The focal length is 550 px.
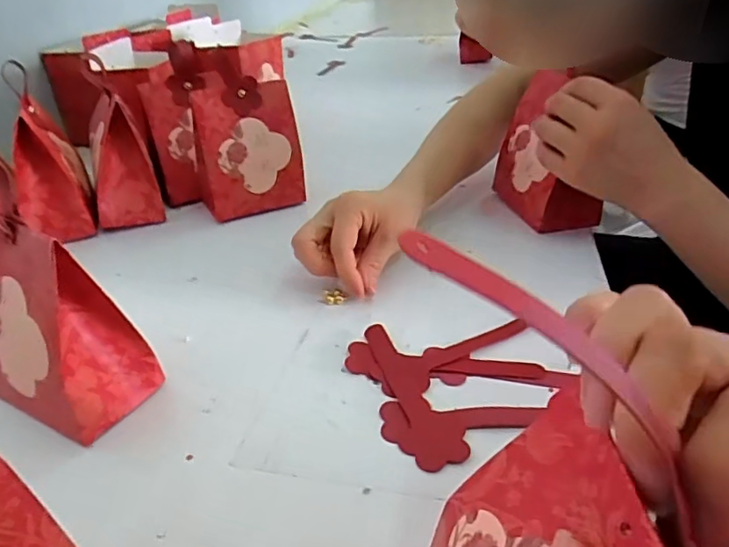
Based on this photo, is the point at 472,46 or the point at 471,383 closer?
the point at 471,383

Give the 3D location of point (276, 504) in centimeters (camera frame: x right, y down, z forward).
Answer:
(-4.7, 12.2, 29.1)

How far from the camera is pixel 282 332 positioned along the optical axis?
1.380 feet

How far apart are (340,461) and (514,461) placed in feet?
0.463

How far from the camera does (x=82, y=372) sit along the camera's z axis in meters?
0.318

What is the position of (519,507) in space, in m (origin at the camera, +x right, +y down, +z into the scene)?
(0.050, 0.076, 0.182)

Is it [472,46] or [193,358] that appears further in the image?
[472,46]

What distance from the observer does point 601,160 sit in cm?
46.1

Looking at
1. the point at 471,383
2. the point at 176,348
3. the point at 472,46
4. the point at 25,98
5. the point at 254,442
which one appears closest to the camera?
the point at 254,442

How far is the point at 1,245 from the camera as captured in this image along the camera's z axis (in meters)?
0.308

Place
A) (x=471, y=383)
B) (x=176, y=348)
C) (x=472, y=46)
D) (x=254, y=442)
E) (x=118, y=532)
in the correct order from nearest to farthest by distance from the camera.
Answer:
(x=118, y=532)
(x=254, y=442)
(x=471, y=383)
(x=176, y=348)
(x=472, y=46)

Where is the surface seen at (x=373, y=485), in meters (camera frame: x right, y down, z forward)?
(0.004, 0.114, 0.297)

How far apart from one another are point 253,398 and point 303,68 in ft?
3.181

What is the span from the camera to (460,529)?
201mm

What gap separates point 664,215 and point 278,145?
35.7cm

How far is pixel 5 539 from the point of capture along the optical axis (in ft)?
0.542

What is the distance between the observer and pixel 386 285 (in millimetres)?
455

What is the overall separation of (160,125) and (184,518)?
0.428 meters

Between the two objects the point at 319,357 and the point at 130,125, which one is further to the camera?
the point at 130,125

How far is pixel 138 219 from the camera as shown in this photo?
1.852 ft

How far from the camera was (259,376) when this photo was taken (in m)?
0.376

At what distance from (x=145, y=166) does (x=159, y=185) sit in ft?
0.112

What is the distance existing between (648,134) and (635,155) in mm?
18
